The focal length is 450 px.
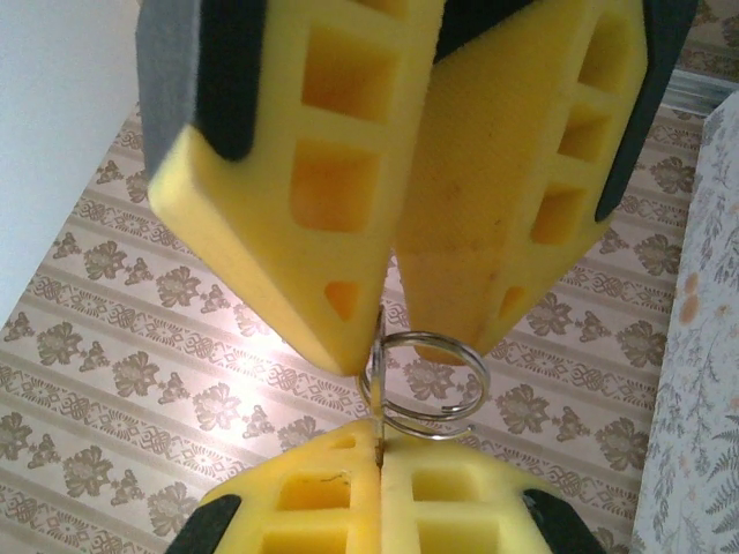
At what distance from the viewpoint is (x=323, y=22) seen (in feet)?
0.138

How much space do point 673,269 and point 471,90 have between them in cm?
72.7

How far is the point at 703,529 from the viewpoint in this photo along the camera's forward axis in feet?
1.431

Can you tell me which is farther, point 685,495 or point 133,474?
point 133,474

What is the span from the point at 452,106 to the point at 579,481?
0.640m

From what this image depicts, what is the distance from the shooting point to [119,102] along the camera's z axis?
30.76 inches

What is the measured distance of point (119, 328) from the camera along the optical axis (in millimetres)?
684

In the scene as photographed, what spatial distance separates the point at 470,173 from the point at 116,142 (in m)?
0.878

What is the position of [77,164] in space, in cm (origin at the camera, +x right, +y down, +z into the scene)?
(-49.6, -19.0, 74.6)

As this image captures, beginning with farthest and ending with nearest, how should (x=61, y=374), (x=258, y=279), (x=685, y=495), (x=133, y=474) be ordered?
(x=61, y=374)
(x=133, y=474)
(x=685, y=495)
(x=258, y=279)

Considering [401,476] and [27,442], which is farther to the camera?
[27,442]

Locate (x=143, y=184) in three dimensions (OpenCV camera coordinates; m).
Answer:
(-0.393, -0.160, 0.764)

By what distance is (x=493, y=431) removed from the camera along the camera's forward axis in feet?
2.005

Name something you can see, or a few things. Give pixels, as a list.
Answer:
- wire key ring (422, 372)

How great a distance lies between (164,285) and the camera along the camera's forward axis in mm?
700

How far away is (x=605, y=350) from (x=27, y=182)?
90.0 centimetres

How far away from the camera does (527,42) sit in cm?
6.6

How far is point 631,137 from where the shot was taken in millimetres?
72
